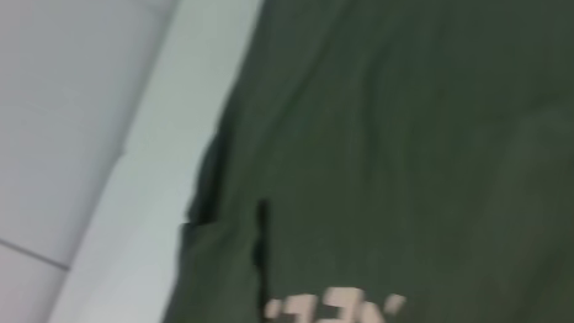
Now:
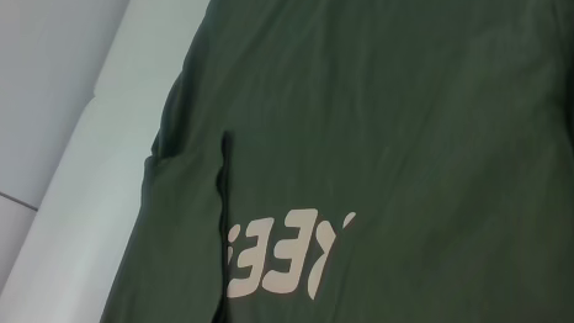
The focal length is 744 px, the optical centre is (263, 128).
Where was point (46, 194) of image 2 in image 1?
[77, 255]
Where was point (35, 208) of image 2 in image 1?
[66, 268]
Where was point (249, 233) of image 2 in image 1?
[287, 310]
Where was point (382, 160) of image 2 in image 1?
[427, 241]
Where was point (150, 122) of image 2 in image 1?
[180, 186]
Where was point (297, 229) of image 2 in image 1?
[339, 309]
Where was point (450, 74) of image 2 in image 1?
[495, 152]
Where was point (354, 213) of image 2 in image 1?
[399, 297]
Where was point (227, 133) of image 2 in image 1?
[263, 202]
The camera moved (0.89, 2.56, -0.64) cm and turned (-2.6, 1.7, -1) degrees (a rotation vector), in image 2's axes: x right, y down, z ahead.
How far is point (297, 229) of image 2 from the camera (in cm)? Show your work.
In image 1: (339, 309)
Lens distortion: small
With the camera's turn undone = (339, 309) rotated by (2.6, -1.7, 1) degrees = (313, 274)
Parallax in y = 274 - 229 = 45 px
Pixels from centre = 274 - 128 = 146 px
Depth = (focal length · move down - pixels from centre · move ahead) / parallax = (744 · 2.56 - 146 · (-0.64)) / 45 = (1904.64 - (-93.44)) / 45 = 1998.08 / 45 = 44.4 cm
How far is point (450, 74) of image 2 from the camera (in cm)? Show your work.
In image 1: (495, 152)
Lens distortion: small
With the camera's turn undone = (495, 152) rotated by (2.6, -1.7, 1) degrees = (471, 122)
Parallax in y = 122 - 74 = 48 px
Pixels from centre = 122 - 128 = -6 px
Depth = (focal length · move down - pixels from centre · move ahead) / parallax = (744 · 2.56 - (-6) · (-0.64)) / 48 = (1904.64 - 3.84) / 48 = 1900.8 / 48 = 39.6 cm
